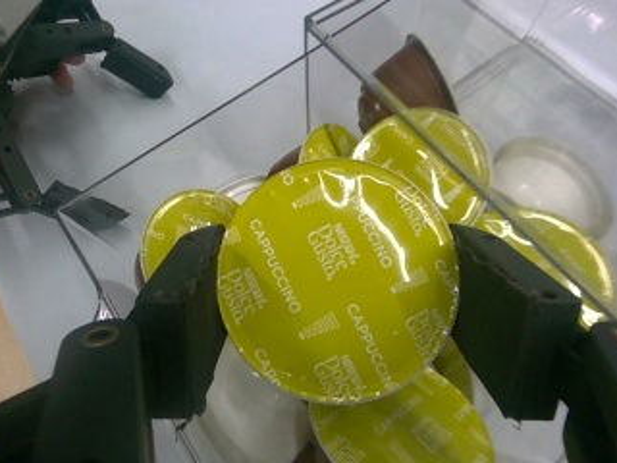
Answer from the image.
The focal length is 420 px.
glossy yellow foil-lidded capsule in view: yes
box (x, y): column 392, row 66
